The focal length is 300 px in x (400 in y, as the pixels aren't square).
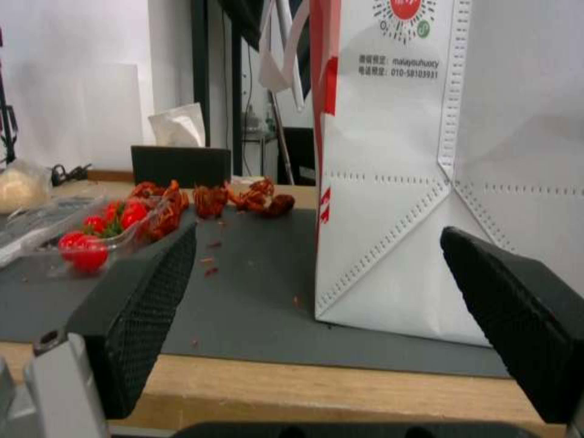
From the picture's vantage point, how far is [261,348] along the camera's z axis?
233mm

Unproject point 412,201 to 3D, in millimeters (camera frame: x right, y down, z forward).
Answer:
(93, -9, 229)

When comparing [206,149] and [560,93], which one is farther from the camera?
[206,149]

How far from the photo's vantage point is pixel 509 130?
209 mm

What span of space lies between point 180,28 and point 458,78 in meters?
1.001

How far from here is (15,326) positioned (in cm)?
26.1

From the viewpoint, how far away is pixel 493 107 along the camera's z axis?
20.9 centimetres

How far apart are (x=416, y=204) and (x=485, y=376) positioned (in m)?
0.109

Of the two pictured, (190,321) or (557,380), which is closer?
(557,380)

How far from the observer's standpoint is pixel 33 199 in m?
0.521

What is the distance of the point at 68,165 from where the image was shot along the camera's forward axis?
875 mm

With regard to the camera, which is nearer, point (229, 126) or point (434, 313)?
point (434, 313)

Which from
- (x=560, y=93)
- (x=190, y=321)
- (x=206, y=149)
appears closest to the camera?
(x=560, y=93)

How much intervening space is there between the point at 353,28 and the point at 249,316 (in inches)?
8.00

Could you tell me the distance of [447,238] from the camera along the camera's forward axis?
0.378ft

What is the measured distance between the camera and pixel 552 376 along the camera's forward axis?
0.074 m

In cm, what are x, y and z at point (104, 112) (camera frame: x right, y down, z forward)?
(-51.6, -21.5, 79.0)

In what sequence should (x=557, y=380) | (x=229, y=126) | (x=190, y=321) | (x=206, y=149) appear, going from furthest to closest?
(x=229, y=126) → (x=206, y=149) → (x=190, y=321) → (x=557, y=380)

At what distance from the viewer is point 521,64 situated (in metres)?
0.202

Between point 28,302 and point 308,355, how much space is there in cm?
28.7

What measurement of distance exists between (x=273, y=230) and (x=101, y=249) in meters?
0.243

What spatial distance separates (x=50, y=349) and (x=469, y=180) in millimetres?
247

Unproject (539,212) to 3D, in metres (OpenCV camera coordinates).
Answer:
(0.179, -0.002, 0.210)
